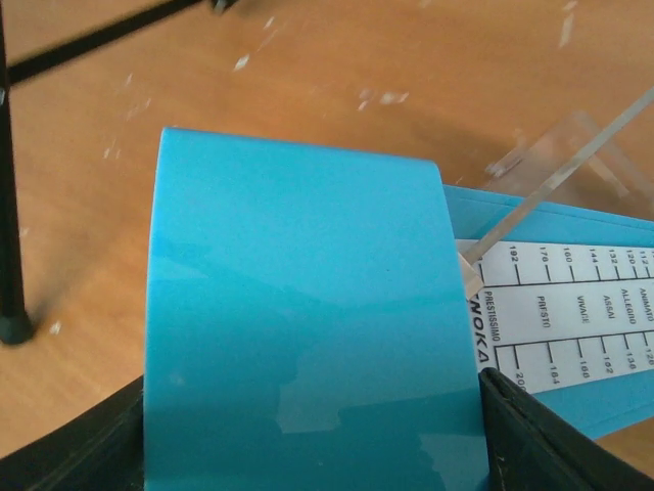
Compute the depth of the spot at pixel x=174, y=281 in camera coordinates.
About 7.4 cm
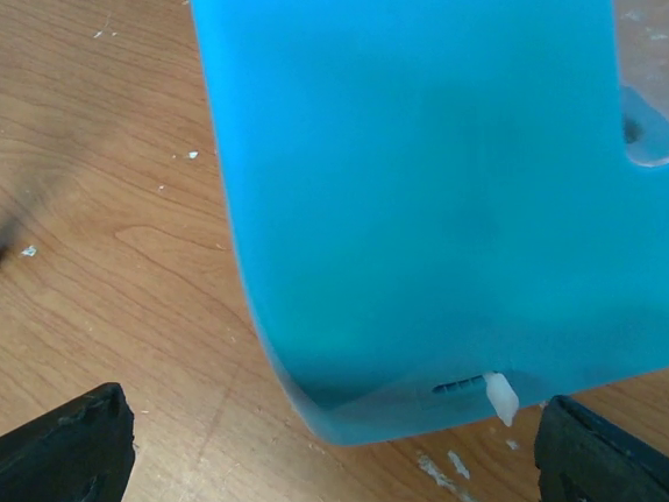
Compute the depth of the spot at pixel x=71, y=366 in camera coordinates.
About 19.3 cm
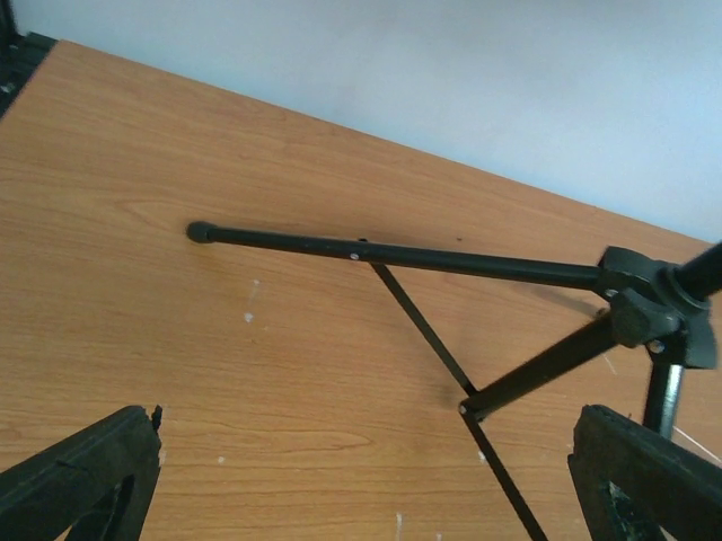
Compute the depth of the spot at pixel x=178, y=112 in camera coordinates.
About 44.8 cm
